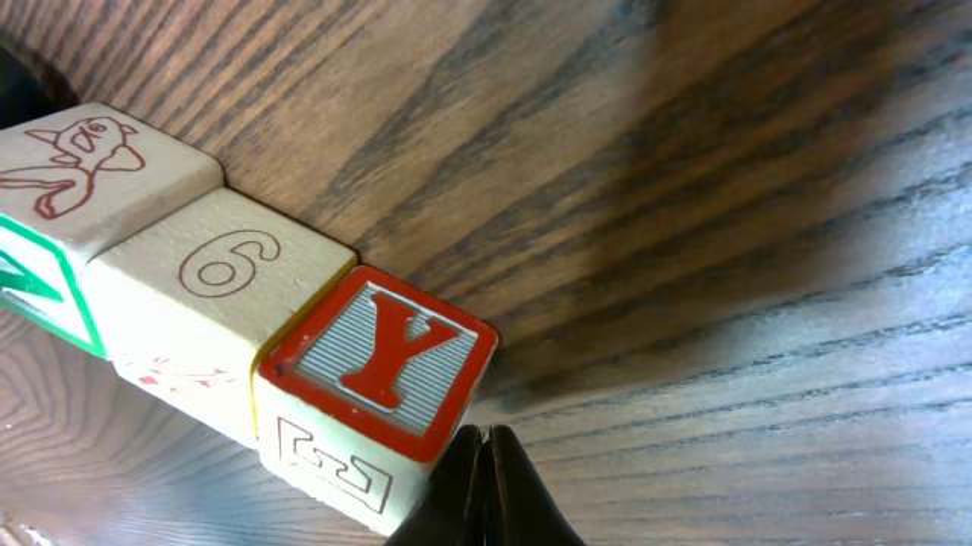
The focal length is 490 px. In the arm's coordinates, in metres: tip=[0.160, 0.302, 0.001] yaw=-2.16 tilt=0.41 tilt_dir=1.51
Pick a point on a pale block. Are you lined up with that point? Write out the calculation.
Pale block: pixel (204, 287)
Where the gripper would land: (499, 408)
Gap right in the image ≈ -0.043 m
Gap up in the image ≈ 0.035 m
Image right, in the arm's axes = (cos(yaw), sin(yaw)) = (cos(-2.16), sin(-2.16)) = (-0.556, -0.831)
Image up, in the arm's axes = (-sin(yaw), cos(yaw)) = (0.831, -0.556)
Move = gap right · image right + gap up · image up = -0.043 · (-0.556, -0.831) + 0.035 · (0.831, -0.556) = (0.053, 0.016) m
Target = tip + move = (0.160, 0.302) + (0.053, 0.016) = (0.213, 0.318) m
Length of the move = √(0.053² + 0.016²) = 0.055 m
Lined up (within 0.02 m)? 0.055 ≥ 0.02, so no
